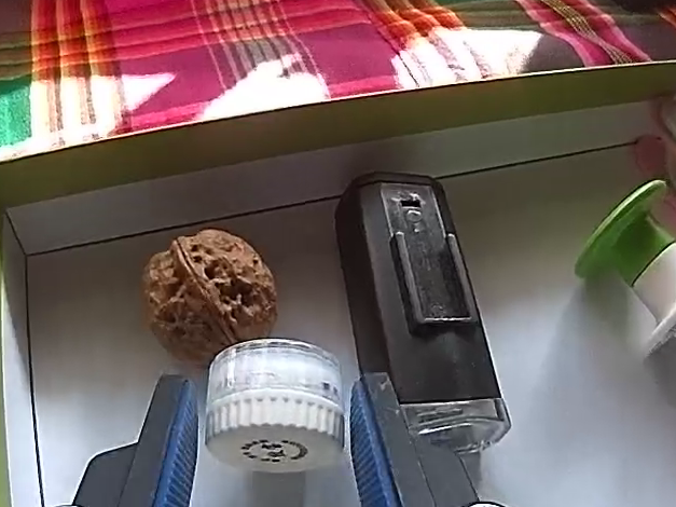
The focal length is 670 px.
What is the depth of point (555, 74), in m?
0.164
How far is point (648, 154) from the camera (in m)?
0.190
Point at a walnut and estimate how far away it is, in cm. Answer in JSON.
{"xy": [207, 288], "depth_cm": 13.5}
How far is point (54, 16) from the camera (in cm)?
24.4
